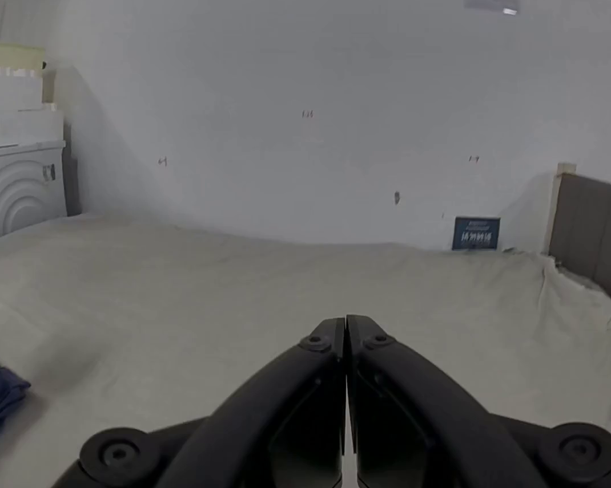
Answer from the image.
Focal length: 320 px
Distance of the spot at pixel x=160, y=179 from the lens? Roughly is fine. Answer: About 1334 millimeters
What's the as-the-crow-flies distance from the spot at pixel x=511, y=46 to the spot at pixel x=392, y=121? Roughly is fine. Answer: About 533 millimeters
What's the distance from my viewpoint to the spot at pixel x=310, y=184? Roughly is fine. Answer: About 1176 millimeters
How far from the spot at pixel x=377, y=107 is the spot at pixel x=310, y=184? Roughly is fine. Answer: About 370 millimeters
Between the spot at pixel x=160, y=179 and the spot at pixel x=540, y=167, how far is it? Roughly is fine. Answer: About 1548 millimeters
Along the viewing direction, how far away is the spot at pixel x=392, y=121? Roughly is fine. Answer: About 1033 millimeters
